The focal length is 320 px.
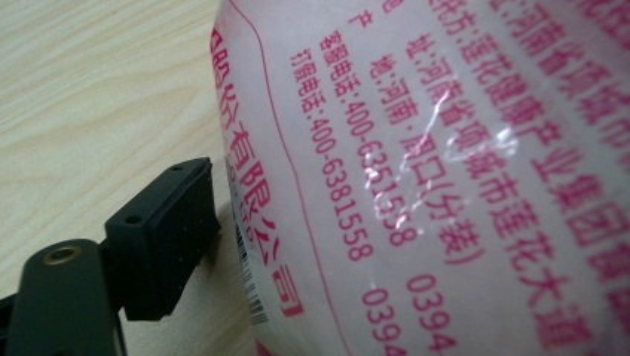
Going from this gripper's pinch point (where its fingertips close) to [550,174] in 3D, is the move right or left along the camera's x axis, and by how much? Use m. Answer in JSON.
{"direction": "right", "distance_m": 0.021}

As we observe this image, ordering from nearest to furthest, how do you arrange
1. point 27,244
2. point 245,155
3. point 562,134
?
point 562,134, point 245,155, point 27,244

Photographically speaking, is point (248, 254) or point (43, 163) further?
point (43, 163)

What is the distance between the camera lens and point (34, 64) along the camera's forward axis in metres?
0.132

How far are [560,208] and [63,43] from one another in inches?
7.13

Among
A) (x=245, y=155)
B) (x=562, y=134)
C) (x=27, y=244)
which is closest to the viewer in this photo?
(x=562, y=134)

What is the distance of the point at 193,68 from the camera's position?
13.2 centimetres

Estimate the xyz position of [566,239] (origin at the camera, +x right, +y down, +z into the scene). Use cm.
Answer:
(3.1, 0.8, 4.0)

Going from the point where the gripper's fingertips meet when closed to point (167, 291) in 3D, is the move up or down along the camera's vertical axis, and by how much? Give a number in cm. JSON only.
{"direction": "down", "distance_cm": 2.1}

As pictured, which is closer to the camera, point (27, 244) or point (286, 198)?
point (286, 198)

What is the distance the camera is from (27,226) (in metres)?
0.103

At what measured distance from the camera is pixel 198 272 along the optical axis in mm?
97

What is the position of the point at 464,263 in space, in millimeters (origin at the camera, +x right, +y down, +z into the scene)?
(20, 12, 44)

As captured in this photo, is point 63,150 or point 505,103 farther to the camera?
point 63,150

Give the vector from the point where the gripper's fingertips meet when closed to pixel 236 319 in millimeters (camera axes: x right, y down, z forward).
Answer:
(-32, 38, -20)

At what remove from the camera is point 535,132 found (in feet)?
0.143

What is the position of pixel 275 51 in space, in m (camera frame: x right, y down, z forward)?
(-0.008, -0.025, 0.064)

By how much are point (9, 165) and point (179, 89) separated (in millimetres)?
63

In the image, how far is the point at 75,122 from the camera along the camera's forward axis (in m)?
0.120

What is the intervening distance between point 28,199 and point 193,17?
0.098 meters

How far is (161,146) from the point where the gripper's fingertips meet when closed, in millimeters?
67

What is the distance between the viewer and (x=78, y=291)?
0.157ft

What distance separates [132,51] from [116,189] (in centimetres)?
6.5

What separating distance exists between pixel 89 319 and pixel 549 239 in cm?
6.1

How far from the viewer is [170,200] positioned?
0.069m

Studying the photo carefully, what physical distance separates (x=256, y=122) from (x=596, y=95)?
0.172ft

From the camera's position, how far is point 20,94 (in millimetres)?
126
